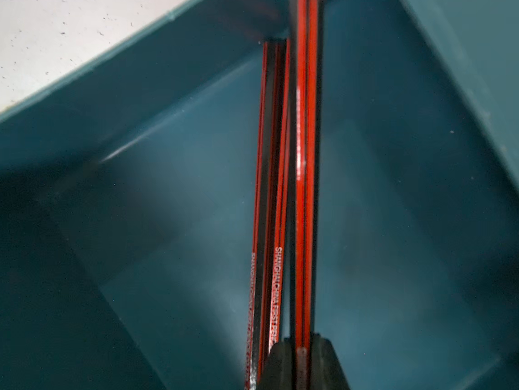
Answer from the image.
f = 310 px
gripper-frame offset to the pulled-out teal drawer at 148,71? 4.7 cm left / 7.4 cm up / 3.5 cm forward
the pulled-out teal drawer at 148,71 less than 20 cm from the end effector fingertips yes
